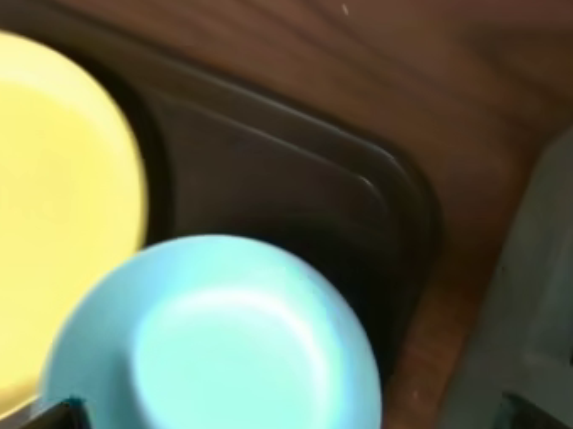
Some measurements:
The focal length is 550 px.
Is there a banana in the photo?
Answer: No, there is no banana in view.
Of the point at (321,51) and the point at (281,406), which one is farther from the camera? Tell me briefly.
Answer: The point at (321,51) is farther.
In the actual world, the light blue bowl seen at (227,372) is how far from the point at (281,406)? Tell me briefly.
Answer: roughly 2.6 centimetres
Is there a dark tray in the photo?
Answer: Yes, there is.
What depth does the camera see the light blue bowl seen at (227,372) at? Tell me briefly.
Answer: 22.0 centimetres, roughly.
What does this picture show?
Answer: A light blue dish and a yellow dish sit on a dark tray on a brown wooden surface, with something grey at the right edge.
